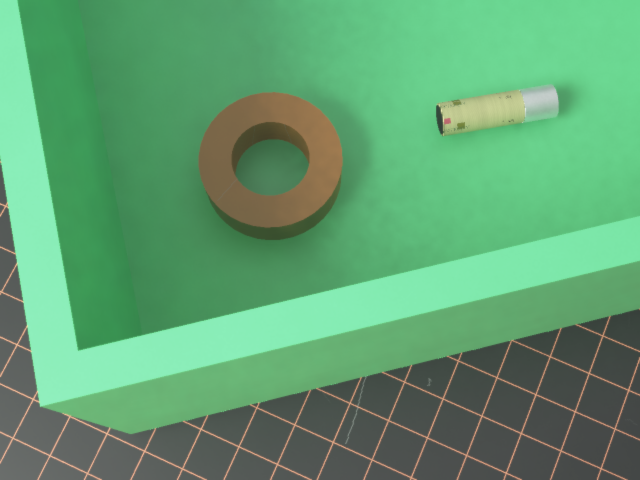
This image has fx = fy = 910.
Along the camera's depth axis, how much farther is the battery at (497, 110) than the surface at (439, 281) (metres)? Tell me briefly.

Close to 0.125 m.

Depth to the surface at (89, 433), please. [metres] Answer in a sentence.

The surface at (89, 433) sits about 0.363 m away.

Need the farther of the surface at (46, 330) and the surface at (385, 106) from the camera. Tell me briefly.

the surface at (385, 106)

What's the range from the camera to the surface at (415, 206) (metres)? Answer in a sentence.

I'd say 0.384 m.

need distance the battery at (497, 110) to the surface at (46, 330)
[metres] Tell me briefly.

Roughly 0.213 m.

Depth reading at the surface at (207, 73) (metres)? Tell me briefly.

Looks like 0.401 m.

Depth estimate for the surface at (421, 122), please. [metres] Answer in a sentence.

The camera is 0.394 m from the surface at (421, 122).

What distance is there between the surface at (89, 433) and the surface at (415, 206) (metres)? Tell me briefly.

Somewhere around 0.162 m.

